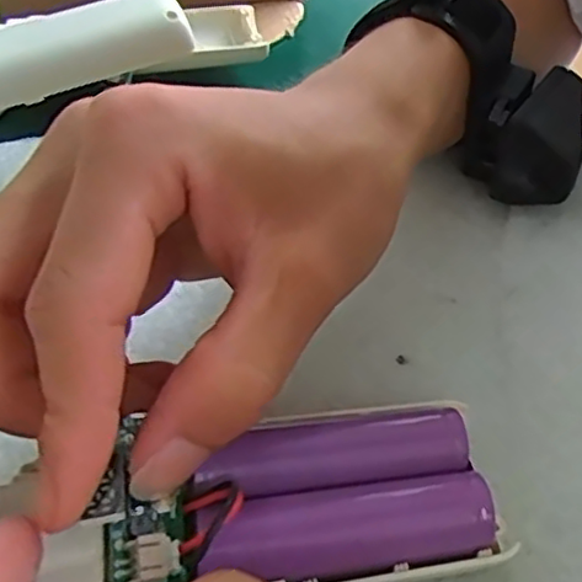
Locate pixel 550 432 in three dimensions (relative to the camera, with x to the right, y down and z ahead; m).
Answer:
(0.071, 0.038, 0.193)

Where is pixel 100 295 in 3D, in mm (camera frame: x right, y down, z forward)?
(-34, 0, 143)

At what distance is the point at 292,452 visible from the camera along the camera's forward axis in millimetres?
177

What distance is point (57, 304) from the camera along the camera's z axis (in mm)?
141

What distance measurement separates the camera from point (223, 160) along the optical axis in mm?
153

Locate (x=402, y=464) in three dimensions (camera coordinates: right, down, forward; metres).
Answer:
(0.028, 0.041, 0.177)

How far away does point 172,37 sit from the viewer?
258 millimetres

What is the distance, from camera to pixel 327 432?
18.1 centimetres

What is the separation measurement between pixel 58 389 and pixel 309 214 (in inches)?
2.37

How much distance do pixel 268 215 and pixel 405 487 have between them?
71 millimetres

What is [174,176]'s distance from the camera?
14.9 centimetres

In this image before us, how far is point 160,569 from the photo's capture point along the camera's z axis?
150mm

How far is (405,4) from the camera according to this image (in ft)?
0.787

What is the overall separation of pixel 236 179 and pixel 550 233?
136mm

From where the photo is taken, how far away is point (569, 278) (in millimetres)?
226

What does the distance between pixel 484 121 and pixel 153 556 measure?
0.176 m

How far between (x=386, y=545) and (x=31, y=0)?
32.2cm
